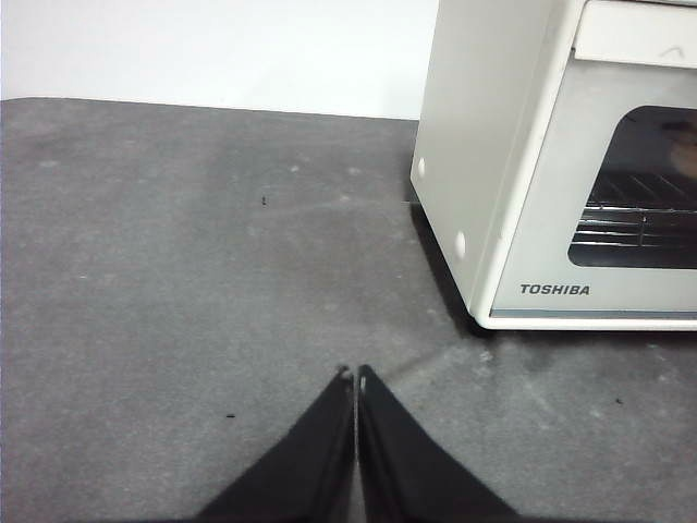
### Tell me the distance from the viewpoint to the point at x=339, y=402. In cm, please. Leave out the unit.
9.9

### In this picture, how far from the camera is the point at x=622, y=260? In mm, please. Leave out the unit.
277

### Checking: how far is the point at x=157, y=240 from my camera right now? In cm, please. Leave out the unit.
38.6

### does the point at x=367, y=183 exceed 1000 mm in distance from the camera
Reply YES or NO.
NO.

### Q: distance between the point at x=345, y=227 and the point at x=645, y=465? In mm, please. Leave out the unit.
272

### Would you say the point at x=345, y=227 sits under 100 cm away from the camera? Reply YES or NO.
YES.

